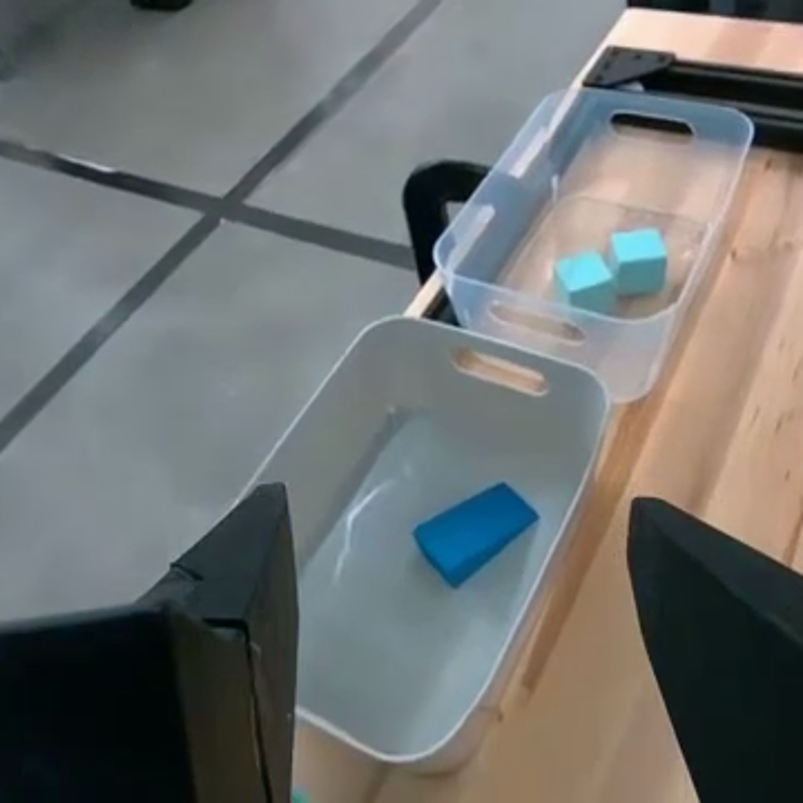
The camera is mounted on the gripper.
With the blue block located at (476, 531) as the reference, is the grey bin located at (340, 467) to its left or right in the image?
left
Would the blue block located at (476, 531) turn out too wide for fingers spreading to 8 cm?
no
